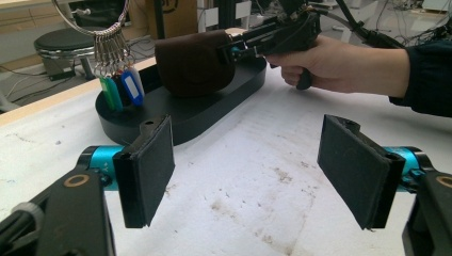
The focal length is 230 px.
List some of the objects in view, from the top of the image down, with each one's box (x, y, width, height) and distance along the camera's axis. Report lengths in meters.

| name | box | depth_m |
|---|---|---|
| brown cardboard box | [146, 0, 51, 39] | 2.428 |
| metal key ring | [52, 0, 77, 36] | 0.266 |
| black stool | [34, 27, 69, 53] | 0.918 |
| dark brown pouch | [155, 30, 80, 67] | 0.319 |
| black oval tray | [95, 58, 172, 87] | 0.264 |
| blue key tag | [127, 66, 18, 31] | 0.299 |
| blue key tag | [120, 69, 23, 37] | 0.293 |

